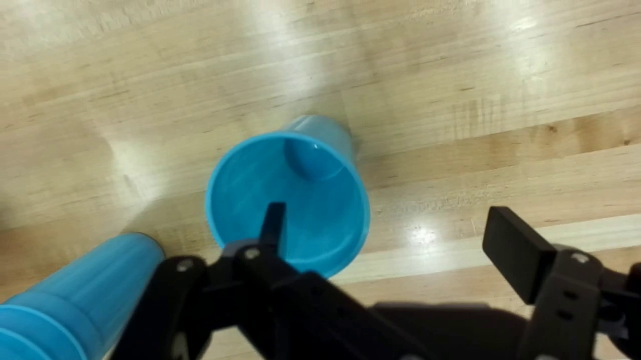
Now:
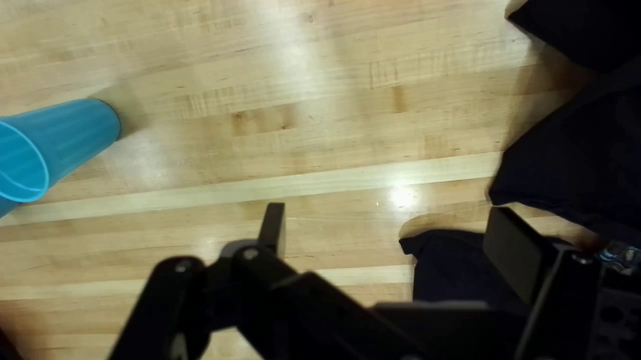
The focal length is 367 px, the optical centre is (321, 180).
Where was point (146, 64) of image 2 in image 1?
[417, 57]
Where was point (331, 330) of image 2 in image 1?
on the gripper
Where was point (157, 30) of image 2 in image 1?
[450, 3]
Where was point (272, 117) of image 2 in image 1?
[611, 127]
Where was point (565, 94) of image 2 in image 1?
out of view
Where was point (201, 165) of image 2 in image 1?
[468, 208]
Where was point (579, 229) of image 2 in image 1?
out of view
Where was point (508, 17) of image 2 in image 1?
out of view
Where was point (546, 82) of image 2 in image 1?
out of view
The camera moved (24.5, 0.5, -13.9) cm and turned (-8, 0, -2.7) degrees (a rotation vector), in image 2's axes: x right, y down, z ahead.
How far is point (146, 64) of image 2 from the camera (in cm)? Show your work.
In image 1: (417, 57)
Lens distortion: small
With the camera's turn undone = (417, 57) rotated by (8, 0, 2.7) degrees = (430, 2)
Parallax in x = 430 - 146 = 284 px
Pixels from centre = 430 - 321 = 109 px
Depth = (focal length × move right - pixels from centre × move ahead) / parallax = (367 × 24.5 - 109 × (-13.9)) / 284 = (8991.5 - (-1515.1)) / 284 = 10506.6 / 284 = 37.0 cm
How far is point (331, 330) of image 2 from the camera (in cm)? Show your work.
In image 1: it moves with the camera, so can't triangulate
Depth by eye ≈ 7.8 cm
